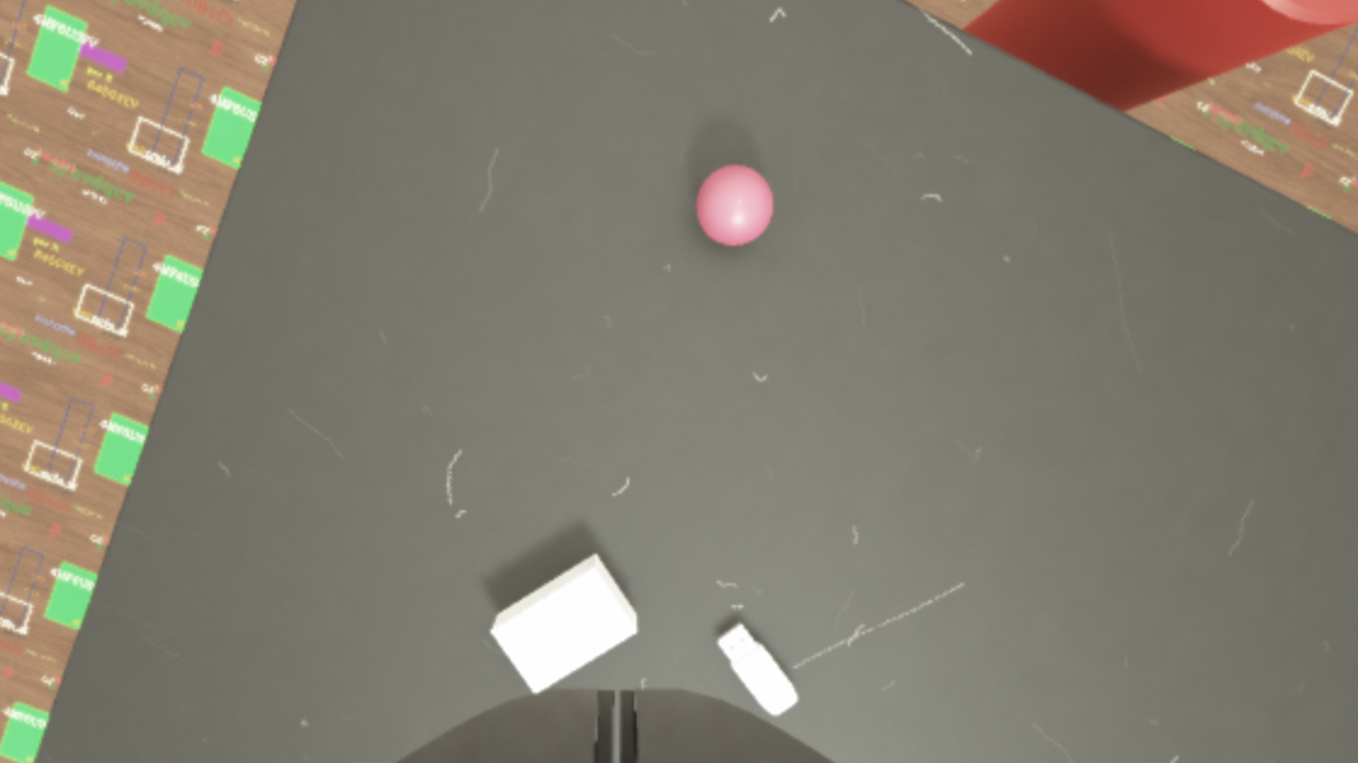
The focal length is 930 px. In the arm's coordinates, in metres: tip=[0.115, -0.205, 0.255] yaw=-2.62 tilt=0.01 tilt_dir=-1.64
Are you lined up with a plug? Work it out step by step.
Plug: at (756, 669)
Going straight down, the gripper lands at: (614, 470)
Error right in the picture ~ 0.059 m
Error up in the picture ~ -0.084 m
Picture right, in the arm's axes = (cos(yaw), sin(yaw)) = (cos(-2.62), sin(-2.62)) = (-0.867, -0.498)
Picture up, in the arm's axes = (-sin(yaw), cos(yaw)) = (0.498, -0.867)
Move = error right * picture right + error up * picture up = 0.059 * (-0.867, -0.498) + (-0.084) * (0.498, -0.867) = (-0.093, 0.043) m
Target = tip + move = (0.115, -0.205) + (-0.093, 0.043) = (0.022, -0.162) m
Length of the move = sqrt((-0.093)**2 + 0.043**2) = 0.102 m
Lined up (within 0.02 m)? 0.102 >= 0.02, so no
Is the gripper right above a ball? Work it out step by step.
Ball: at (734, 205)
Going straight down, the gripper lands at: (614, 470)
Error right in the picture ~ 0.043 m
Error up in the picture ~ 0.100 m
Picture right, in the arm's axes = (cos(yaw), sin(yaw)) = (cos(-2.62), sin(-2.62)) = (-0.867, -0.498)
Picture up, in the arm's axes = (-sin(yaw), cos(yaw)) = (0.498, -0.867)
Move = error right * picture right + error up * picture up = 0.043 * (-0.867, -0.498) + 0.100 * (0.498, -0.867) = (0.013, -0.108) m
Target = tip + move = (0.115, -0.205) + (0.013, -0.108) = (0.128, -0.313) m
Length of the move = sqrt(0.013**2 + (-0.108)**2) = 0.109 m
Lined up (within 0.02 m)? 0.109 >= 0.02, so no
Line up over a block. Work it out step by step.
Block: at (564, 623)
Going straight down, the gripper lands at: (614, 470)
Error right in the picture ~ -0.019 m
Error up in the picture ~ -0.058 m
Picture right, in the arm's axes = (cos(yaw), sin(yaw)) = (cos(-2.62), sin(-2.62)) = (-0.867, -0.498)
Picture up, in the arm's axes = (-sin(yaw), cos(yaw)) = (0.498, -0.867)
Move = error right * picture right + error up * picture up = -0.019 * (-0.867, -0.498) + (-0.058) * (0.498, -0.867) = (-0.012, 0.060) m
Target = tip + move = (0.115, -0.205) + (-0.012, 0.060) = (0.103, -0.145) m
Length of the move = sqrt((-0.012)**2 + 0.060**2) = 0.061 m
Lined up to begin with (within 0.02 m)? 0.061 >= 0.02, so no
